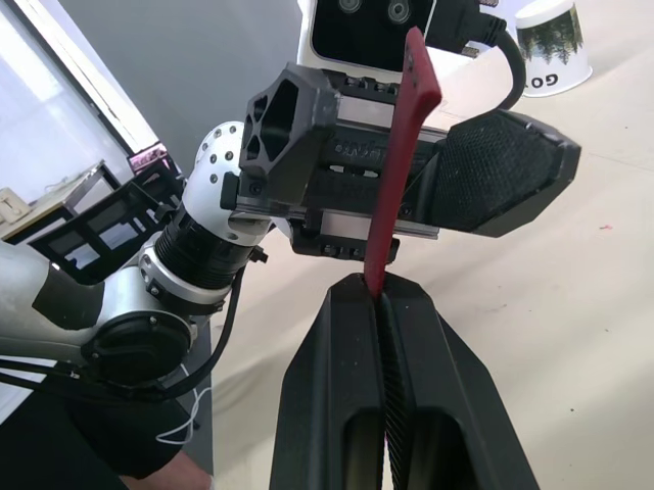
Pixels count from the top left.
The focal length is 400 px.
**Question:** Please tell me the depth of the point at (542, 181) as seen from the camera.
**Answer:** Around 8.1 centimetres.

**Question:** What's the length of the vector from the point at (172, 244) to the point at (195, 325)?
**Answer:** It comes to 6.9 centimetres.

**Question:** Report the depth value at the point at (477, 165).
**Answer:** Its depth is about 10.5 centimetres.

